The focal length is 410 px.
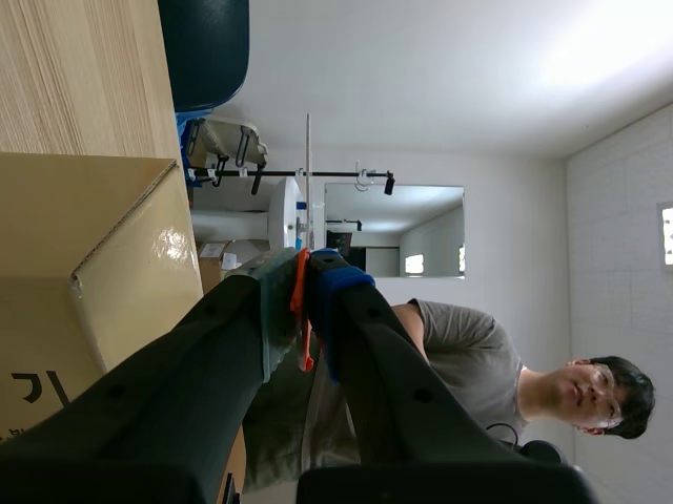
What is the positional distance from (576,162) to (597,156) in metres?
0.18

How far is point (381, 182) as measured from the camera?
2088 mm

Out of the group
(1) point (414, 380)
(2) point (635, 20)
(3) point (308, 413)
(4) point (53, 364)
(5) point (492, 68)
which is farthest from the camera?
(5) point (492, 68)

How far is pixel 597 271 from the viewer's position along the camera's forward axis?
2241 millimetres

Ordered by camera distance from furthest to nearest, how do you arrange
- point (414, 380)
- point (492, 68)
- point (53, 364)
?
1. point (492, 68)
2. point (53, 364)
3. point (414, 380)

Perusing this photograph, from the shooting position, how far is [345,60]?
1572mm

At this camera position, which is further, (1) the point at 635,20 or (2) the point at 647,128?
(2) the point at 647,128

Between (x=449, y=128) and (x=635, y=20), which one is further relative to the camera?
(x=449, y=128)

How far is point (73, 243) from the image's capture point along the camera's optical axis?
0.14m

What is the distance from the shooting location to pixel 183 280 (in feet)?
0.70

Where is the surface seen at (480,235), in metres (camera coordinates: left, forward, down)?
(-0.836, 2.512, -0.085)

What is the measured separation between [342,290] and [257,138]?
6.826 feet

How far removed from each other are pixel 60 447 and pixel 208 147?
7.601ft

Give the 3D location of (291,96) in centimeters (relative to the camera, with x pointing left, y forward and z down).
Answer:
(23.0, 184.8, -69.2)

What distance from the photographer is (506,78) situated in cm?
166.1

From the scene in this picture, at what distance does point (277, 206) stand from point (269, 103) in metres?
0.56

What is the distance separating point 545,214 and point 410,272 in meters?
0.95

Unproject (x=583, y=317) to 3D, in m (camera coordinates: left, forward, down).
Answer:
(-1.384, 2.350, 0.392)

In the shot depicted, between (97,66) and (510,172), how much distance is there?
2546 millimetres

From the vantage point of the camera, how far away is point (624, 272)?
6.768 ft

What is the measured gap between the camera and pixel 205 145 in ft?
7.11

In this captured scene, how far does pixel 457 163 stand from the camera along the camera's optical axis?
8.292 ft
